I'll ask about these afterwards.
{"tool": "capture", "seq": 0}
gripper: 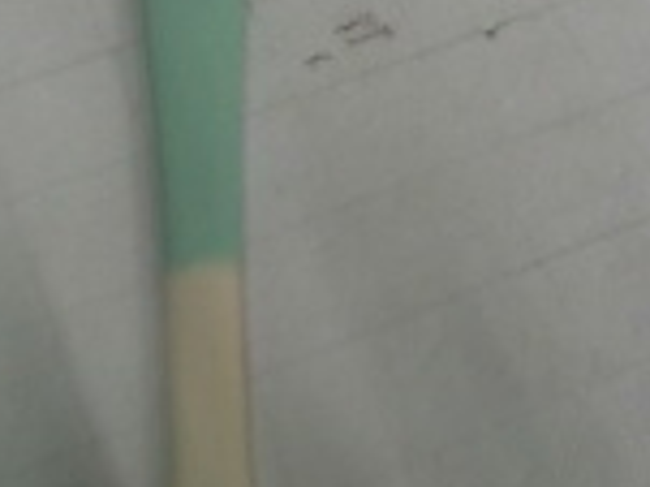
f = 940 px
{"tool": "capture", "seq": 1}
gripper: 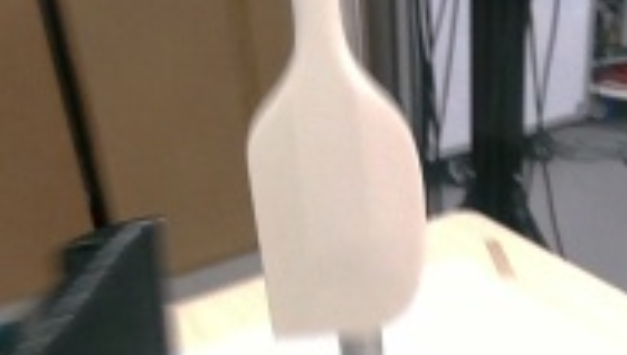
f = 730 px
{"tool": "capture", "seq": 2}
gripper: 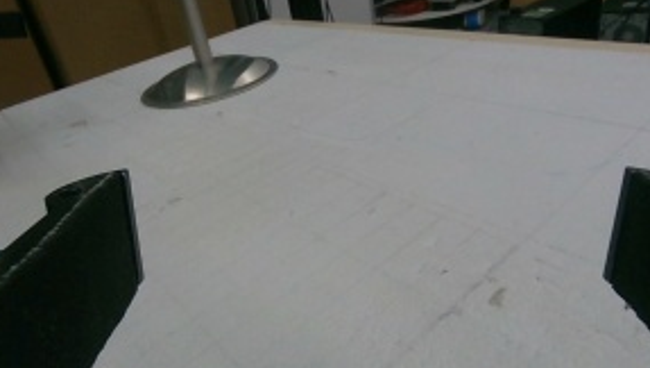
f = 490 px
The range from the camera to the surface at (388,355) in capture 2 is 17.7 cm.
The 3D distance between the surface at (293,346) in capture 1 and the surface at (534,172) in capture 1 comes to 205.6 cm.
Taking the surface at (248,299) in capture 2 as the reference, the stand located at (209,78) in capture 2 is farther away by 28.7 cm.
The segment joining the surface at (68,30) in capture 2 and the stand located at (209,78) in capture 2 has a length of 152.4 cm.
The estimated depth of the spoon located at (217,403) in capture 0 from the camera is 13.1 cm.
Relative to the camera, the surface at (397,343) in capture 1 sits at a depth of 48.6 cm.
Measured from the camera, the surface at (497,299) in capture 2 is 19.1 cm away.
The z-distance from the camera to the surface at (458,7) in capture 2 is 293.2 cm.
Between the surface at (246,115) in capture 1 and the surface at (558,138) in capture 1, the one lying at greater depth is the surface at (558,138) in capture 1.
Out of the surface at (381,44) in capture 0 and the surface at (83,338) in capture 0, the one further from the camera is the surface at (381,44) in capture 0.
